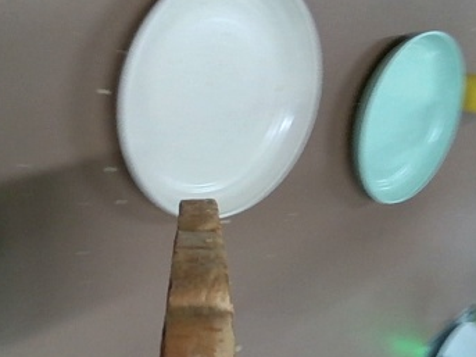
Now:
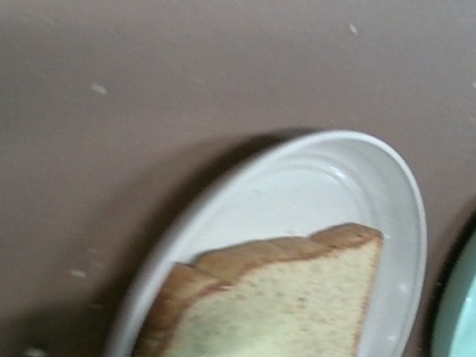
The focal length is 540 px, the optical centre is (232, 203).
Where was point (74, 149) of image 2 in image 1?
out of view
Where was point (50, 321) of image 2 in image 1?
[112, 76]
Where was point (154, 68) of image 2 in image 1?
out of view
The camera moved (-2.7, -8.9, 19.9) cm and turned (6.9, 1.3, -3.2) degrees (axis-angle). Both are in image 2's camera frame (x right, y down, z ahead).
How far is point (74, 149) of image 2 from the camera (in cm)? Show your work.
In image 1: out of view, so can't triangulate
Depth ≈ 17.1 cm
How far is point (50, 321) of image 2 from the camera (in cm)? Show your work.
In image 1: (112, 76)
Lens distortion: small
With the camera's turn undone = (112, 76) rotated by (-6.9, -1.3, 3.2) degrees = (107, 136)
Disparity in y = 136 − 321 = -185 px
Pixels from centre = 136 − 203 = -67 px
Depth = (focal length × move down − pixels from centre × move ahead) / disparity = (540 × (-8.9) − (-67) × 19.9) / (-185) = (-4806 − (-1333.3)) / (-185) = -3472.7 / (-185) = 18.8 cm
